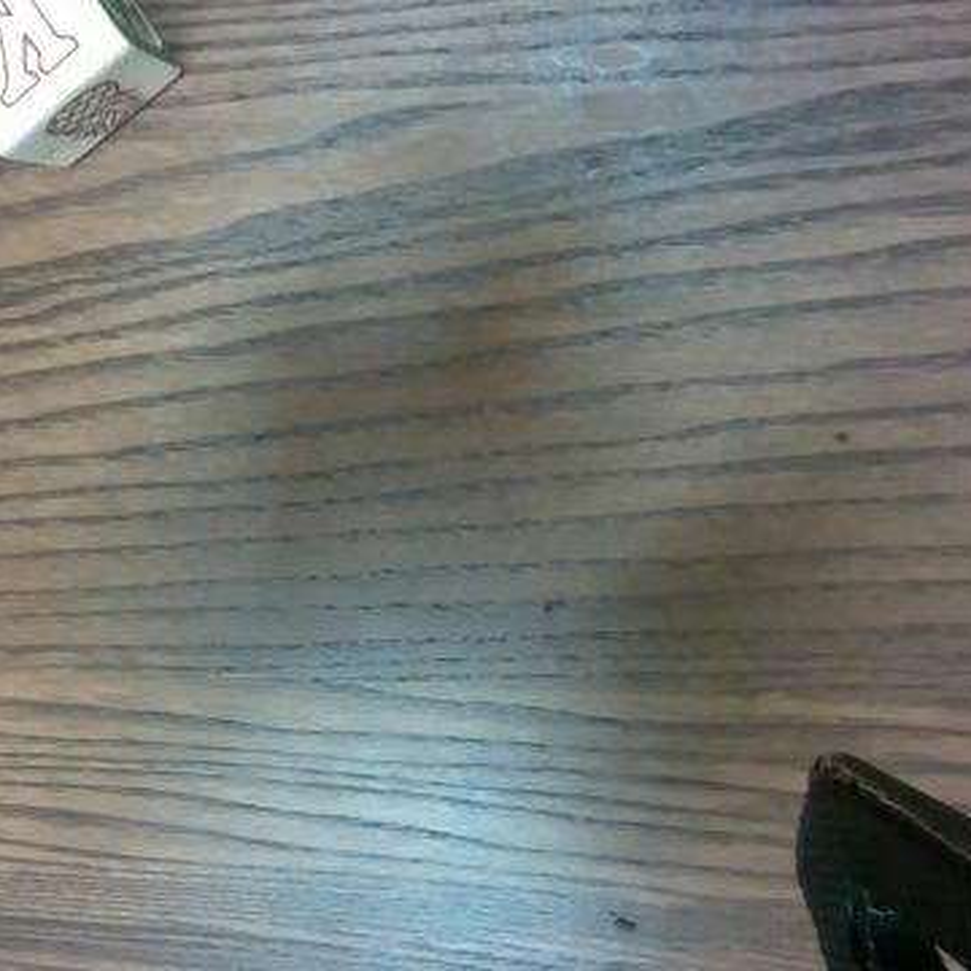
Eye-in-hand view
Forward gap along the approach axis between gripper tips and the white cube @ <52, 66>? 8.2 cm from the fingertips.
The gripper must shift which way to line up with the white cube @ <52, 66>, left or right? Going by the photo, left.
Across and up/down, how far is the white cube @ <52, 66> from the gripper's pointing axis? You'd move 5.2 cm to the left and 7.4 cm up.
